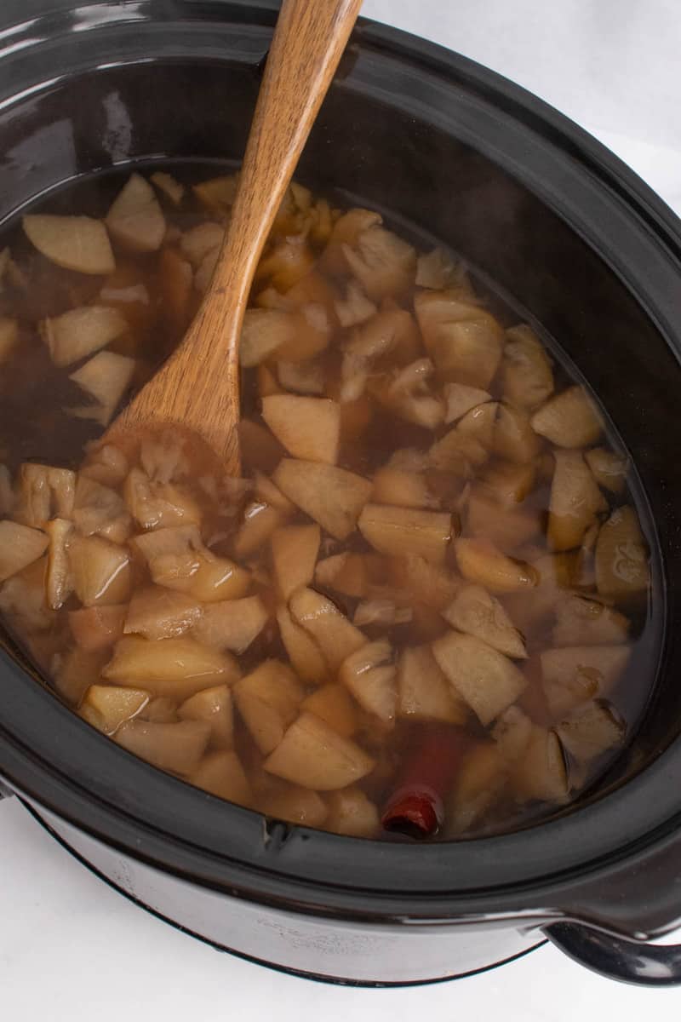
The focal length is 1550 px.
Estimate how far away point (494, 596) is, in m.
0.544
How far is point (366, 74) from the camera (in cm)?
58.8
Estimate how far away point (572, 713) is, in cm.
52.7
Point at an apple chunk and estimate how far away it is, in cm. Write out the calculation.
Pixel: (168, 666)
Endpoints: (108, 663), (238, 670)
Apparent size = sqrt((238 - 108)^2 + (670 - 663)^2) = 130 px
Actual size ≈ 4.3 cm
Distance = focal length * actual size / apparent size = 1550 * 4.3 / 130 = 51.3 cm
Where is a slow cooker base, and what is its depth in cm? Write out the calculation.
Pixel: (295, 926)
Endpoints: (21, 803), (532, 950)
Apparent size = sqrt((532 - 21)^2 + (950 - 803)^2) = 532 px
Actual size ≈ 16.5 cm
Distance = focal length * actual size / apparent size = 1550 * 16.5 / 532 = 48.1 cm
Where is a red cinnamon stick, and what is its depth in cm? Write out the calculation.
Pixel: (425, 782)
Endpoints: (403, 833), (449, 726)
Apparent size = sqrt((449 - 403)^2 + (833 - 726)^2) = 116 px
Actual size ≈ 3.8 cm
Distance = focal length * actual size / apparent size = 1550 * 3.8 / 116 = 50.8 cm
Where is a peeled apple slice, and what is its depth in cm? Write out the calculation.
Pixel: (71, 242)
Endpoints: (21, 221), (114, 260)
Apparent size = sqrt((114 - 21)^2 + (260 - 221)^2) = 101 px
Actual size ≈ 3.9 cm
Distance = focal length * actual size / apparent size = 1550 * 3.9 / 101 = 59.9 cm
